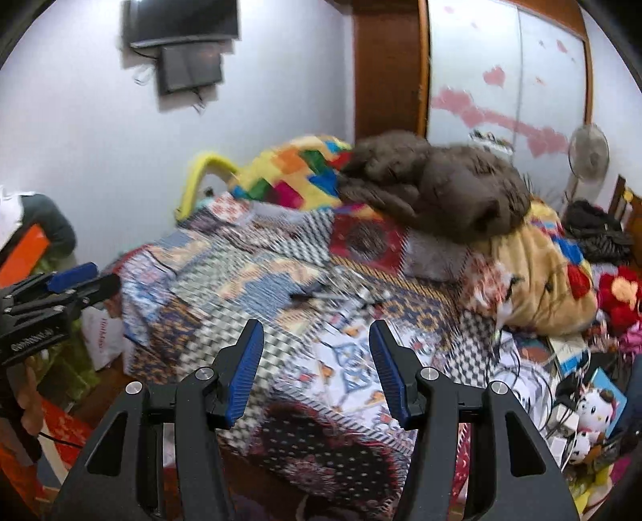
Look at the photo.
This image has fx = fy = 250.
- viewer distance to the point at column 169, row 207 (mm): 1237
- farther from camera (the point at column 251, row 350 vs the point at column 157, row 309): point at column 157, row 309
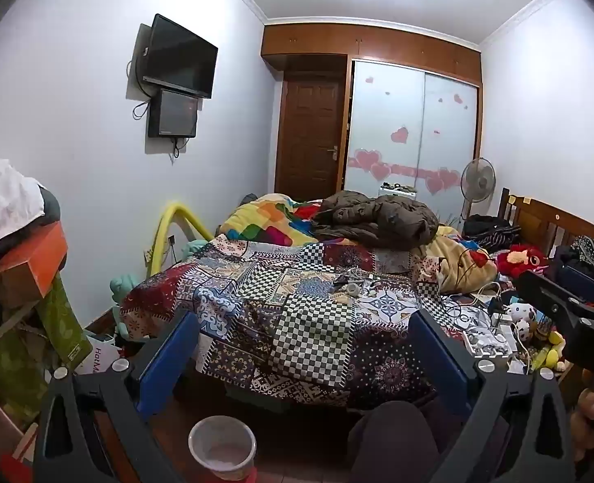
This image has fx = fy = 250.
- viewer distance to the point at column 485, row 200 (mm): 1988
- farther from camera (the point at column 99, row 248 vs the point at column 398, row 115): point at column 398, row 115
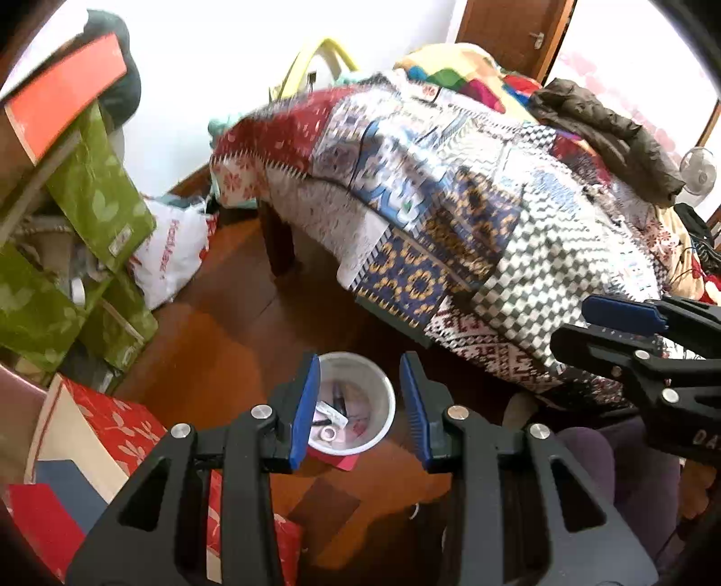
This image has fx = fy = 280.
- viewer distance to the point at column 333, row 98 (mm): 345
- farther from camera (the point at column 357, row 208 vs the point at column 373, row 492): point at column 373, row 492
